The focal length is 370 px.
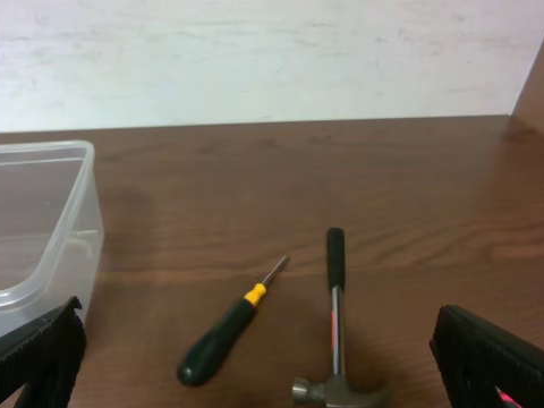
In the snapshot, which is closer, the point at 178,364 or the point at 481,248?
the point at 178,364

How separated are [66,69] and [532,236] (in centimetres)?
62.7

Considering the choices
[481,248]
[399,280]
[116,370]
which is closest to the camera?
[116,370]

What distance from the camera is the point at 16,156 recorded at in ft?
1.009

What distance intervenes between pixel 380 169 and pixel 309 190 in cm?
11.5

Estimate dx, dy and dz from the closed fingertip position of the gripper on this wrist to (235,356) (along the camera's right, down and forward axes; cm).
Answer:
(-2.3, 7.8, 17.5)

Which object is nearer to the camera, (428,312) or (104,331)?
(104,331)

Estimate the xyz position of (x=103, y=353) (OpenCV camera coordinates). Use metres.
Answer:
(-0.125, 0.110, 0.266)

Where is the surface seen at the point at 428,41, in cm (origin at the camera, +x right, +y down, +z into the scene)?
(24.5, -25.5, 58.3)

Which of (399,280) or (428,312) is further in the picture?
(399,280)

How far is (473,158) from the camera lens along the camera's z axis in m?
0.541

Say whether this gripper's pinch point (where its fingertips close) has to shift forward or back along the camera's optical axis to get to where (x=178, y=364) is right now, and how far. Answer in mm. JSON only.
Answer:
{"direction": "forward", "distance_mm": 167}

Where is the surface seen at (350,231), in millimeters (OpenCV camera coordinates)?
(83, 29, 394)

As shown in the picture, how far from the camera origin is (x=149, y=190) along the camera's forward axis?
443mm

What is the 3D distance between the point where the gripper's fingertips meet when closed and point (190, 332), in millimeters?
209

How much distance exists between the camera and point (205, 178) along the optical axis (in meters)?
0.472

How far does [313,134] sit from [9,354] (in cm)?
55.2

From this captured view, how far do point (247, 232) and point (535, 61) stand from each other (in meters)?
0.591

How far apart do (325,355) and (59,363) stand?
0.730ft

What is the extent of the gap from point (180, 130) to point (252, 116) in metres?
0.119

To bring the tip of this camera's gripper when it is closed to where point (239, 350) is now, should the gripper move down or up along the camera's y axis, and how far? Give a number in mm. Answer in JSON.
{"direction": "down", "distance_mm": 75}

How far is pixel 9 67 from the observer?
49.9cm

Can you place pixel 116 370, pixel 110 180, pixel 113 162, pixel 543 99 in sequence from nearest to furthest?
pixel 116 370 < pixel 110 180 < pixel 113 162 < pixel 543 99

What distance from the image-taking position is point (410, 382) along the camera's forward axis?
260 millimetres

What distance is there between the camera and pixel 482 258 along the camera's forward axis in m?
0.367

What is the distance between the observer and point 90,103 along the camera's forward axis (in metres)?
0.548

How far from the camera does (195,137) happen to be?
1.868ft
